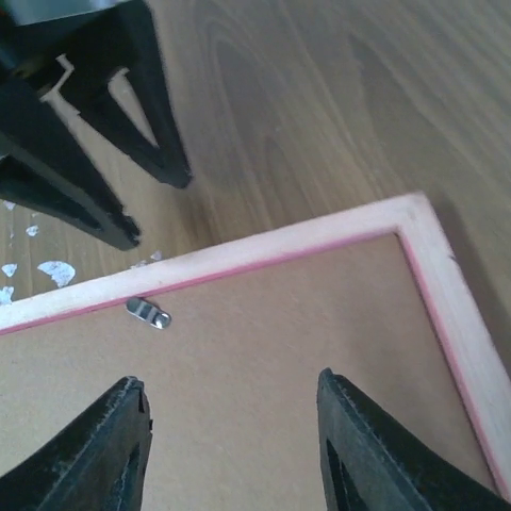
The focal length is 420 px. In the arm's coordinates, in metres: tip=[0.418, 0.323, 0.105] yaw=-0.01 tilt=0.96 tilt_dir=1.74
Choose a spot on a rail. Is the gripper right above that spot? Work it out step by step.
Rail: pixel (251, 260)
Where the gripper would land: (288, 431)
Error right in the picture ≈ -0.010 m
Error up in the picture ≈ 0.073 m
Picture right, in the arm's axes = (cos(yaw), sin(yaw)) = (cos(-0.01), sin(-0.01)) = (1.000, -0.010)
Picture up, in the arm's axes = (-sin(yaw), cos(yaw)) = (0.010, 1.000)
Move = error right × picture right + error up × picture up = -0.010 × (1.000, -0.010) + 0.073 × (0.010, 1.000) = (-0.009, 0.073) m
Target = tip + move = (0.418, 0.323) + (-0.009, 0.073) = (0.409, 0.396) m
Distance to move = √((-0.009)² + 0.073²) = 0.074 m
Lined up (within 0.02 m)? 0.074 ≥ 0.02, so no
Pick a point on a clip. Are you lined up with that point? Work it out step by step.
Clip: pixel (148, 313)
Where the gripper would land: (288, 431)
Error right in the picture ≈ -0.064 m
Error up in the picture ≈ 0.054 m
Picture right, in the arm's axes = (cos(yaw), sin(yaw)) = (cos(-0.01), sin(-0.01)) = (1.000, -0.010)
Picture up, in the arm's axes = (-sin(yaw), cos(yaw)) = (0.010, 1.000)
Move = error right × picture right + error up × picture up = -0.064 × (1.000, -0.010) + 0.054 × (0.010, 1.000) = (-0.063, 0.055) m
Target = tip + move = (0.418, 0.323) + (-0.063, 0.055) = (0.355, 0.378) m
Distance to move = √((-0.063)² + 0.055²) = 0.084 m
Lined up (within 0.02 m)? 0.084 ≥ 0.02, so no
